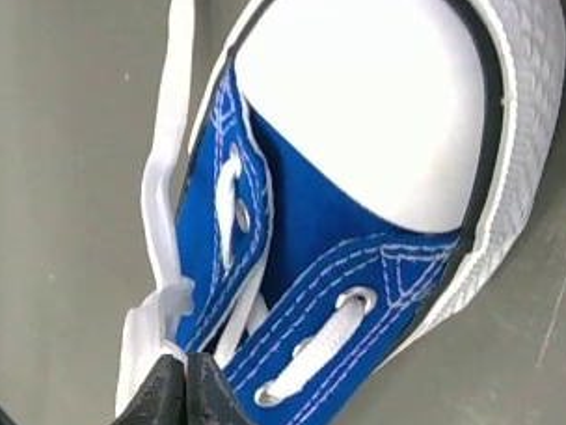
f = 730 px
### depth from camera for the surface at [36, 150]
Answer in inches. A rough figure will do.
13 in

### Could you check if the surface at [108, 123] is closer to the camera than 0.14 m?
no

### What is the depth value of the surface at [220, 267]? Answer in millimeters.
209 mm

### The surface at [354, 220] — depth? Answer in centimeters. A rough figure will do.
17 cm

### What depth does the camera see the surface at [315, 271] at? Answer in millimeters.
168 mm

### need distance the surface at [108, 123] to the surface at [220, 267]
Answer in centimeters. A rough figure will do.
10 cm

